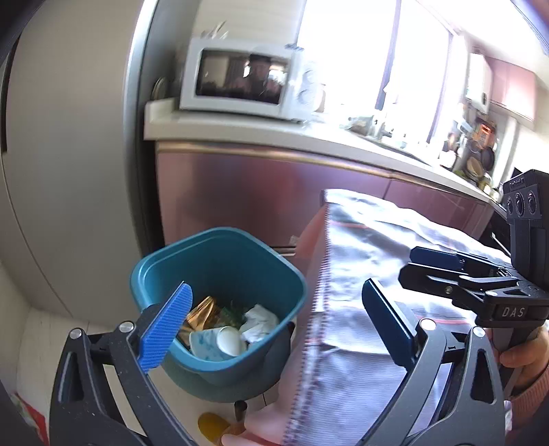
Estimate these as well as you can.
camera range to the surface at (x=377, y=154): 57.8cm
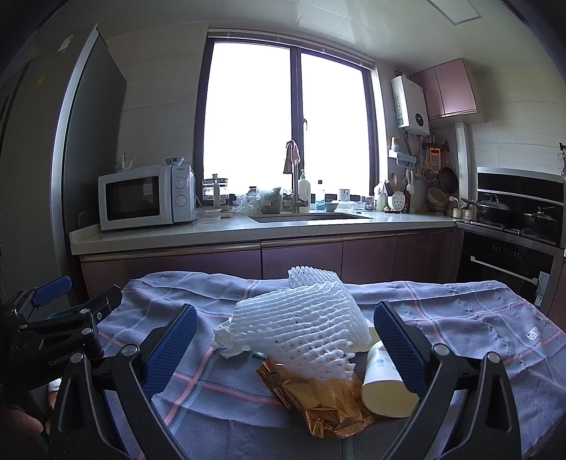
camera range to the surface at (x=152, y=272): 64.9cm
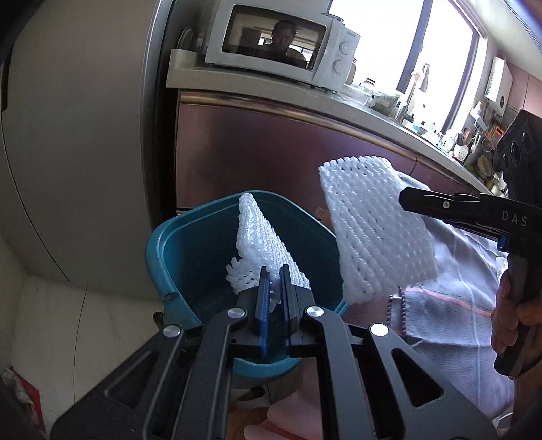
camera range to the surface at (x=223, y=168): 48.6cm
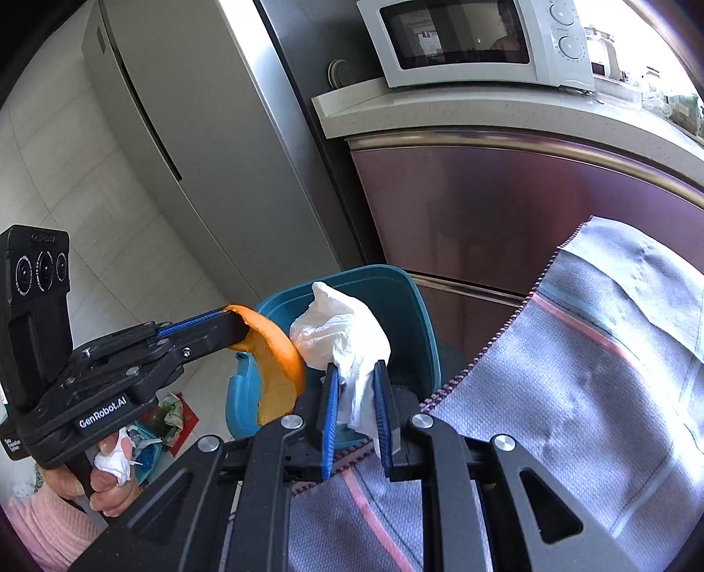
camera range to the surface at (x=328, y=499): 10.5cm
